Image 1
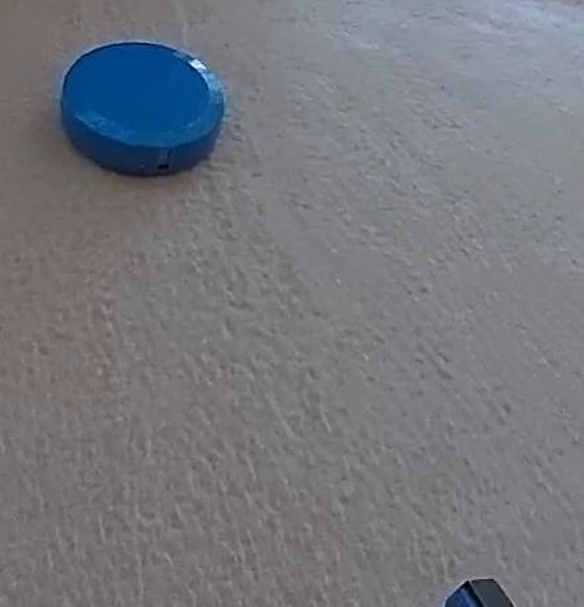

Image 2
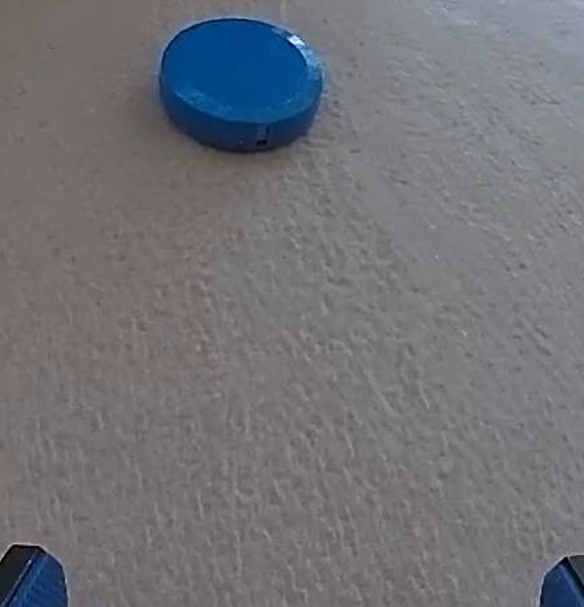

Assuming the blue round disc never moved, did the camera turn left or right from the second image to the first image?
Right.

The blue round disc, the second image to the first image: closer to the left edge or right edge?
Left edge.

